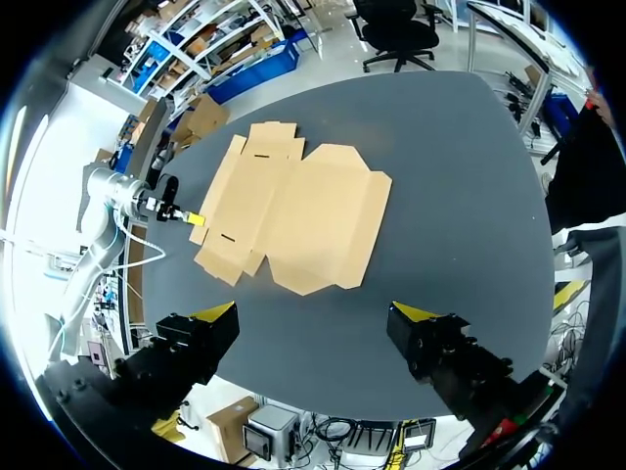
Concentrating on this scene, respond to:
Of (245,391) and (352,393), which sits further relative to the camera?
(245,391)

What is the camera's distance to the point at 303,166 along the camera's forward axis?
377 millimetres

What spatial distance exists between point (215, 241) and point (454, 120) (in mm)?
562

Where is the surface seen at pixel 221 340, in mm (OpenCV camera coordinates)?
(-45, 51, 83)

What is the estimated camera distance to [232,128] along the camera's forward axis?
0.518 meters

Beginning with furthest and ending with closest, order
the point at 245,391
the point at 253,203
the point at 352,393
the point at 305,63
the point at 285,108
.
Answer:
1. the point at 305,63
2. the point at 245,391
3. the point at 285,108
4. the point at 253,203
5. the point at 352,393

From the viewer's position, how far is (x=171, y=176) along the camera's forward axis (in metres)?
0.394

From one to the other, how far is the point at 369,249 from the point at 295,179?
0.189 meters

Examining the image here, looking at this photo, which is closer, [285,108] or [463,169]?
[463,169]

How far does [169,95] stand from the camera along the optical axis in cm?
227.9

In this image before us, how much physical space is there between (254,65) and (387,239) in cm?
229.5

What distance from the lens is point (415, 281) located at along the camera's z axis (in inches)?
10.40

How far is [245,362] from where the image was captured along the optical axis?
34.4 cm

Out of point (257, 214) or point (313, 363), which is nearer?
point (313, 363)

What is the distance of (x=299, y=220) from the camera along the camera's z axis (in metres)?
0.356

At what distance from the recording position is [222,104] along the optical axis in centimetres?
201.9

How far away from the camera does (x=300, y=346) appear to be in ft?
1.014

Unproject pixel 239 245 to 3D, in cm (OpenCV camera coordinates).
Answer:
(-15.6, 2.0, 40.3)

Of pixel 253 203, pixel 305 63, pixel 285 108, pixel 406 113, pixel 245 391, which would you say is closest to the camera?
pixel 406 113

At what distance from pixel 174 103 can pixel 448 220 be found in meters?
3.872

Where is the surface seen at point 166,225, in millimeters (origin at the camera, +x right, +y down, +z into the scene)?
(-502, -34, 565)

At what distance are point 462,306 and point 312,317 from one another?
23.3cm

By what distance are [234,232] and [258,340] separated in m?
0.226
